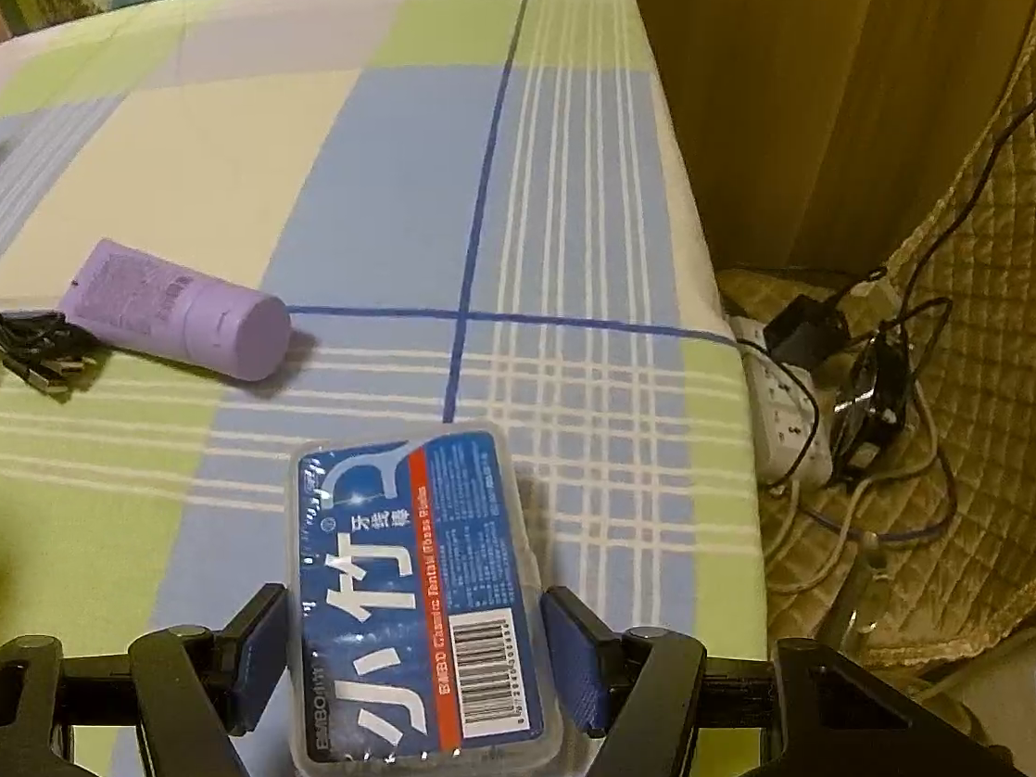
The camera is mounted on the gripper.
Suppose the photo fades out column by column, beginning on the right. Is the purple tube gone before the middle of the picture?
no

Which image half, left or right, should the arm drop a lid in so it shares a side with the purple tube?
left

